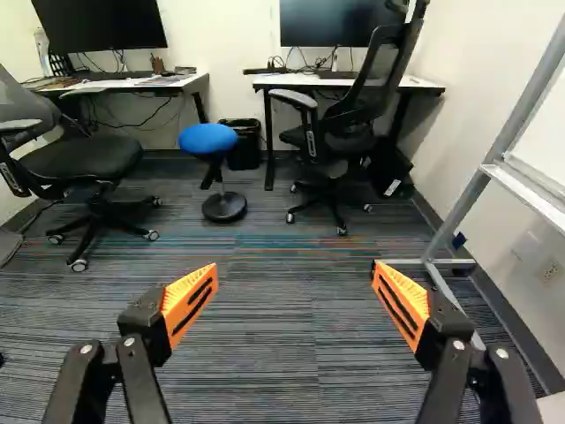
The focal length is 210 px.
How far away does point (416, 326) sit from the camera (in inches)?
4.81

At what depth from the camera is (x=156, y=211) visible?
155.1 cm

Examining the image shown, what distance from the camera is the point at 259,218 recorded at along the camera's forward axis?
1510mm

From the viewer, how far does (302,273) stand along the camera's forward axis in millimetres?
1160

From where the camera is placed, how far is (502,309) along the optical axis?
3.122ft

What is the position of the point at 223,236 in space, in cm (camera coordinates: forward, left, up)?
(137.1, 43.6, -9.1)

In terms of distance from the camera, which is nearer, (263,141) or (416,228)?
(416,228)

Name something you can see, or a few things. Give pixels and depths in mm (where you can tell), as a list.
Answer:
- round blue stool [207,137]: 1084 mm
- black bin [243,146]
- black chair [361,107]: 960 mm

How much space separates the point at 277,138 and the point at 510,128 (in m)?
1.718

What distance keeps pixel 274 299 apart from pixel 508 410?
40.70 inches

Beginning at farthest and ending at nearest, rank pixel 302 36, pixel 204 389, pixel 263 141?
pixel 263 141
pixel 302 36
pixel 204 389

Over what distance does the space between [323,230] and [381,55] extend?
0.944m

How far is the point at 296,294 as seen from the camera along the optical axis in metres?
1.068

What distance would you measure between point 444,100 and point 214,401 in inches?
79.36

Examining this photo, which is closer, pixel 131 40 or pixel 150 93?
pixel 131 40

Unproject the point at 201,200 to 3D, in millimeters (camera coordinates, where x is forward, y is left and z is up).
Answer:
(1654, 700, 168)

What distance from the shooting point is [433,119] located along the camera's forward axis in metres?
1.464

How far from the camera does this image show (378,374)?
0.817m
